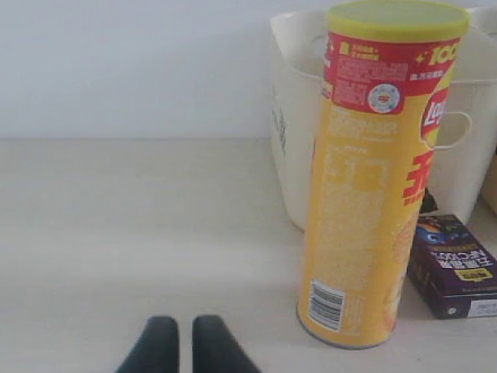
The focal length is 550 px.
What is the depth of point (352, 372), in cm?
35.0
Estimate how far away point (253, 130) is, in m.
0.67
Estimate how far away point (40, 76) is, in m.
0.65
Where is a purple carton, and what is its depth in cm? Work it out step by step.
Pixel: (459, 279)
Opposite edges: (425, 300), (482, 247)
Size in pixels = √((482 − 425)² + (300 − 247)²) = 78 px
True size ≈ 5.6 cm
Depth = focal length × true size ÷ size in pixels = 550 × 5.6 ÷ 78 = 39.5 cm
